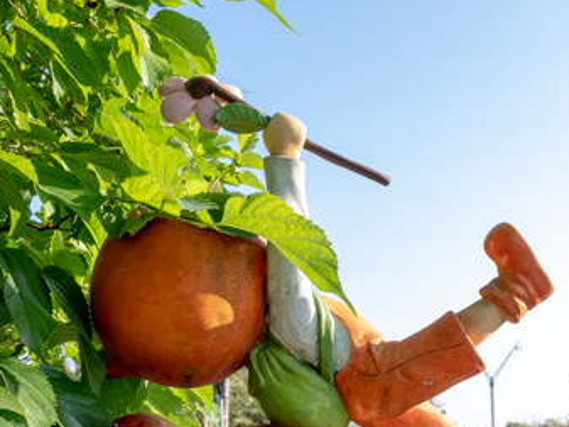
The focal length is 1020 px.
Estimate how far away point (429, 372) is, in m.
1.07
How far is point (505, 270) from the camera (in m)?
1.10
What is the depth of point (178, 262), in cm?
105.1
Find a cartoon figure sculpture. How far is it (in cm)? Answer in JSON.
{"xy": [257, 294], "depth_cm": 108.6}
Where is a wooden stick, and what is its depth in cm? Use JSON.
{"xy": [323, 152], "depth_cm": 115.5}
